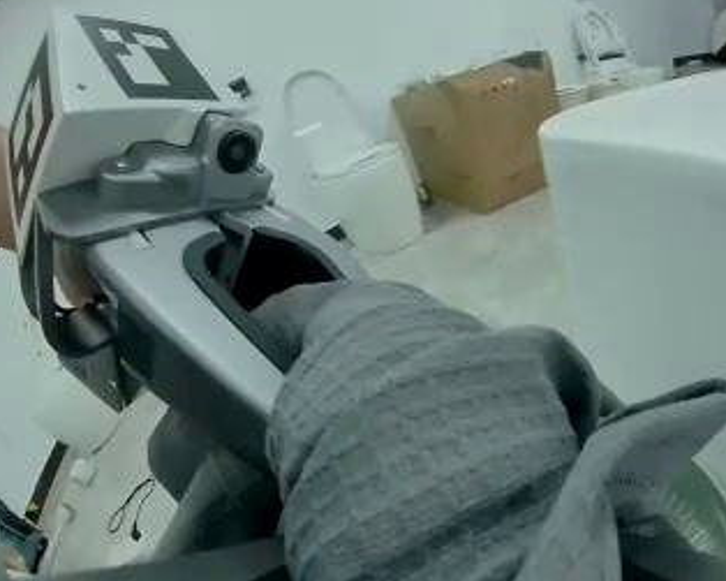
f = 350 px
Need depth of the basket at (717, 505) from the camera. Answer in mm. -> 153
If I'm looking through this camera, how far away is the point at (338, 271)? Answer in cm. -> 15.1
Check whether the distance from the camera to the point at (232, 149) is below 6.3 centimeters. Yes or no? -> No.
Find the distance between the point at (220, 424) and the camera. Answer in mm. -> 89
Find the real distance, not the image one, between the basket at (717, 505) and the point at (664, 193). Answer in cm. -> 26.2
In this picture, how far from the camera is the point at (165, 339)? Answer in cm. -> 9.2
